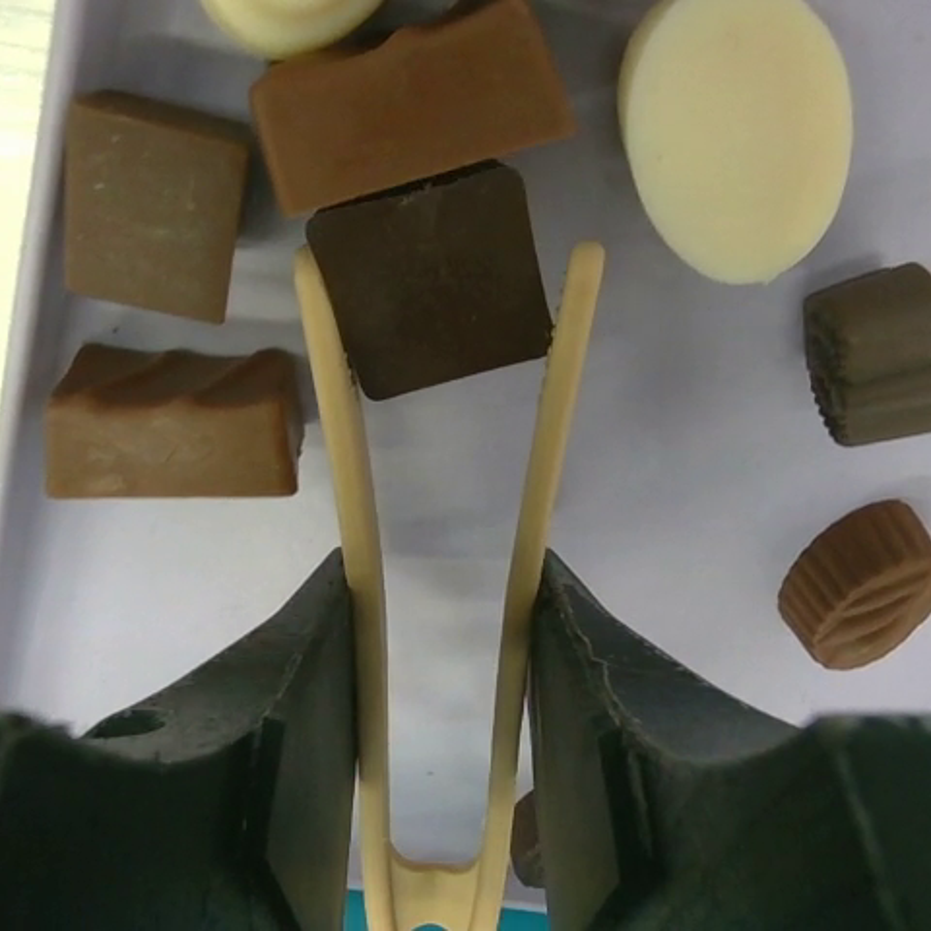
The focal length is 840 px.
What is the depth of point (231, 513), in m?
0.150
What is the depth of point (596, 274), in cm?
10.9
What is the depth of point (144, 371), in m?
0.123
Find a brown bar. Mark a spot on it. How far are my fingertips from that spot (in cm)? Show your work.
Where the fingertips would meet: pixel (444, 563), depth ≈ 15.0 cm
Brown bar: pixel (375, 117), depth ≈ 9.4 cm
Forward = object depth - fingertip depth = 9.4 - 15.0 = -5.6 cm
Right of the fingertips ≈ -0.7 cm
Down from the fingertips ≈ -5.6 cm
Straight-line distance = sqrt(forward^2 + right^2 + down^2) = sqrt((-5.6)^2 + (-0.7)^2 + (-5.6)^2) = 8.0 cm
